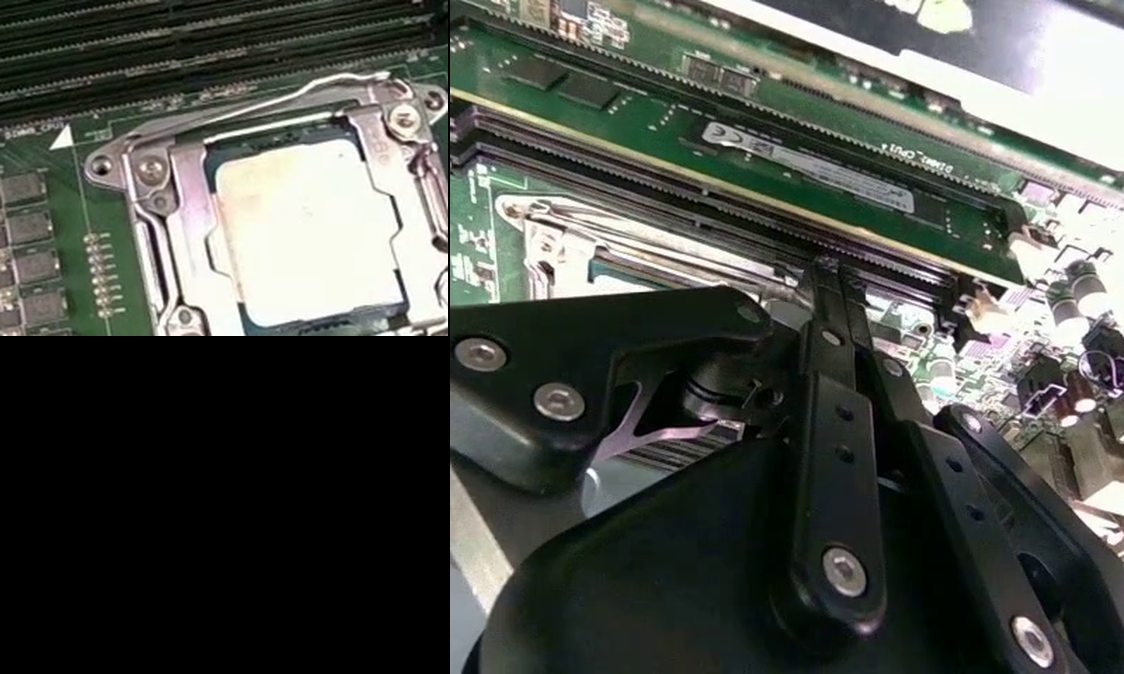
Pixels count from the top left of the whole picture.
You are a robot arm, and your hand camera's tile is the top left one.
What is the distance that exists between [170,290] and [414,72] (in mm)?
93

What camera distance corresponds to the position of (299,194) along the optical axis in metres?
0.179

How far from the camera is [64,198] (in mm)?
177

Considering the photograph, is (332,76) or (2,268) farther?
(332,76)

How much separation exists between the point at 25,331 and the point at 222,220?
57 millimetres

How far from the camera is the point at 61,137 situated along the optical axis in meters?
0.181

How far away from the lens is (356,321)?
0.581ft

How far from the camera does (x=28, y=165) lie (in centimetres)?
17.8

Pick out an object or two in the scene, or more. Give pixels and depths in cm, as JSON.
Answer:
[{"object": "socket", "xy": [151, 246], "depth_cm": 17.4}, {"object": "cpu", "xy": [306, 228], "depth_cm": 17.7}]

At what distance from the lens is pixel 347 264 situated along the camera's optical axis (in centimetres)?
17.7

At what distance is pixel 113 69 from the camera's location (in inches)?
7.35

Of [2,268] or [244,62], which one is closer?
[2,268]

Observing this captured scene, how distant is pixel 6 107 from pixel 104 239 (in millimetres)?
44

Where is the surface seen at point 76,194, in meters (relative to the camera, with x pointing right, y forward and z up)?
(-0.039, 0.178, -0.007)

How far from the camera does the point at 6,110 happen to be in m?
0.177

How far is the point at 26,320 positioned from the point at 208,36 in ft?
0.296

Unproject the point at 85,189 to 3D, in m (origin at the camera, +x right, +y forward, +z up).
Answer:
(-0.037, 0.179, -0.006)
